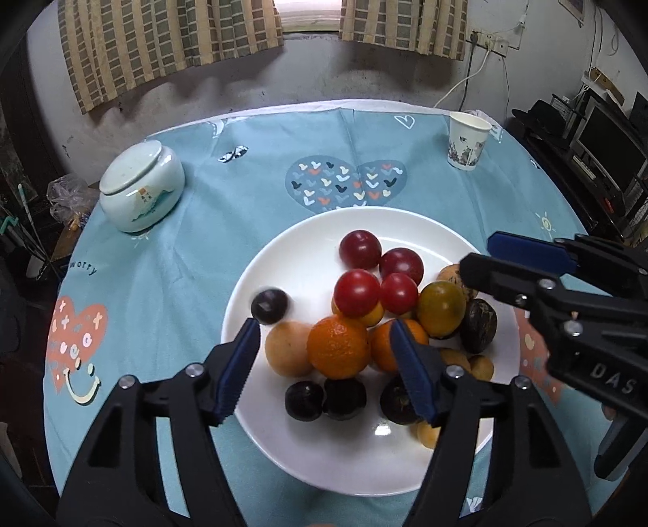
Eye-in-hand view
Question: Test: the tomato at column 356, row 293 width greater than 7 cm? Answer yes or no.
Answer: no

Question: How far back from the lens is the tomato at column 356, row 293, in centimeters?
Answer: I'd say 16.2 cm.

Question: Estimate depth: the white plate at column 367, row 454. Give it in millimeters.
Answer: Depth: 144 mm.

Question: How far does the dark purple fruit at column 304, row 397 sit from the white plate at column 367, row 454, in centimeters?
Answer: Approximately 7.2 cm.

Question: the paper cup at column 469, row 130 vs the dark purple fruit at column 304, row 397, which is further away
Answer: I think the paper cup.

